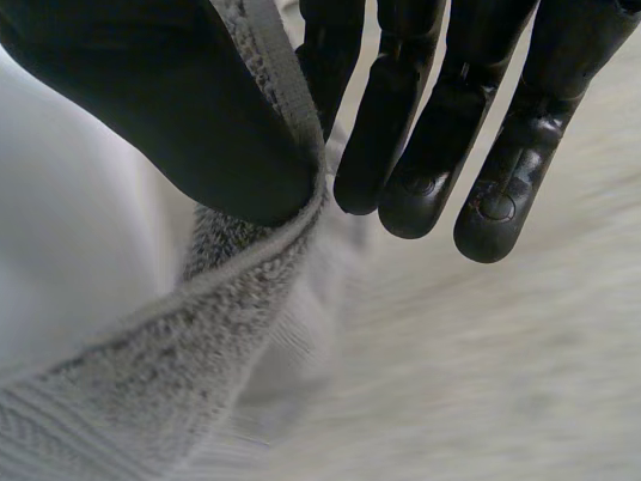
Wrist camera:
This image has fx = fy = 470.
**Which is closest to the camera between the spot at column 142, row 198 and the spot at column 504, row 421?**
the spot at column 504, row 421

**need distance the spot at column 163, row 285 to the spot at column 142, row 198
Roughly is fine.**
14 cm

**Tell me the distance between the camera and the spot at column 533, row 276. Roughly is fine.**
62 cm

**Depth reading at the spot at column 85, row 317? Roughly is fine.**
64 cm

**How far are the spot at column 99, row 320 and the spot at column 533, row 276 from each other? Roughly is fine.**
58 cm

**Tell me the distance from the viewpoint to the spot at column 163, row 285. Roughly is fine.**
65 cm

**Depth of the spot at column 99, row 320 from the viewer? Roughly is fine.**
64 cm

